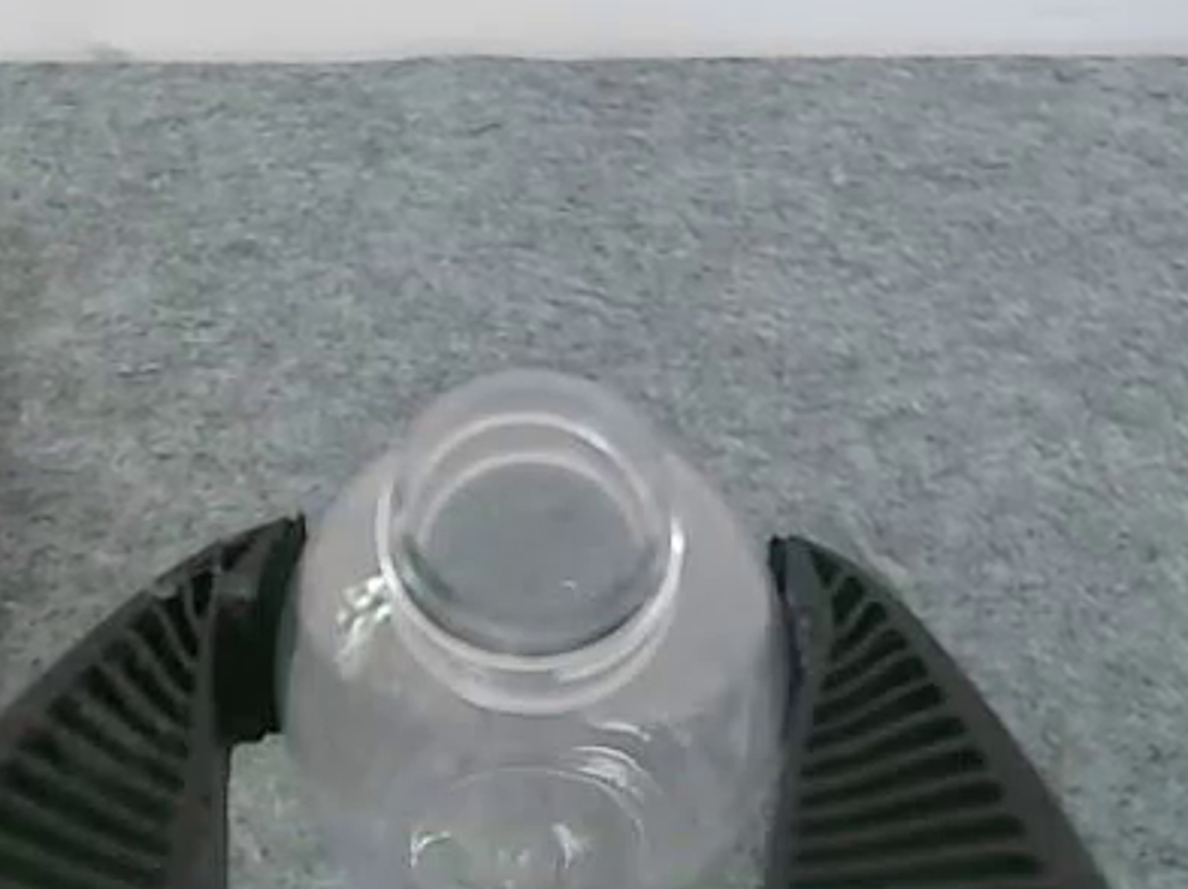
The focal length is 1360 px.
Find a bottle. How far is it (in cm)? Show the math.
Pixel: (539, 666)
Edge pixels: (353, 873), (721, 505)
Apparent span = sqrt((721 - 353)^2 + (873 - 505)^2) = 520 px
Actual span ≈ 4.6 cm
Depth = focal length * actual span / apparent span = 1360 * 4.6 / 520 = 12.0 cm
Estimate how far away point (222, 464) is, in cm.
36.2
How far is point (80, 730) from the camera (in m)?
0.098
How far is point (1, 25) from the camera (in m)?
0.499
